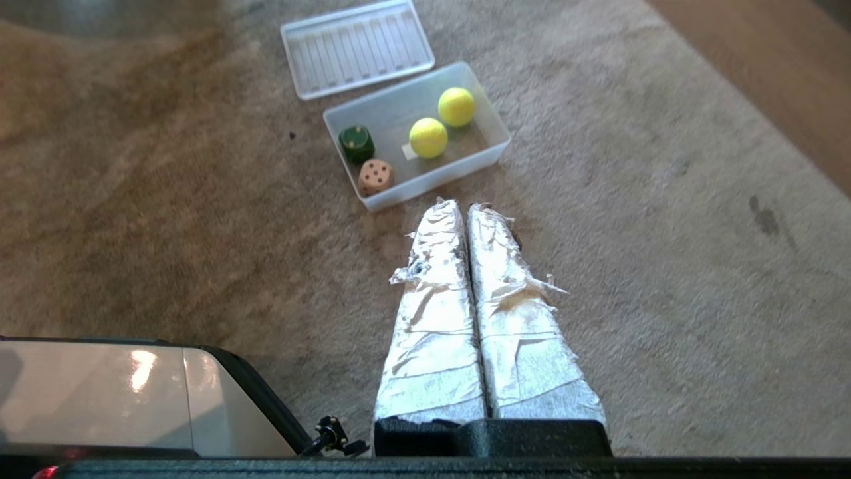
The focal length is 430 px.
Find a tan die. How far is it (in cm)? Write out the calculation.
Pixel: (375, 176)
Edge pixels: (358, 177), (394, 177)
Span in the image = 394 − 358 = 36 px
Actual span ≈ 5.8 cm
Distance = focal length × actual span / span in the image = 430 × 5.8 / 36 = 69.3 cm
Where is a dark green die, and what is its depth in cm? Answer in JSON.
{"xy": [357, 144], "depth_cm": 71.0}
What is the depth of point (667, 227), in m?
0.730
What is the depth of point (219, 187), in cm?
74.3
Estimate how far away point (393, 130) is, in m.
0.779
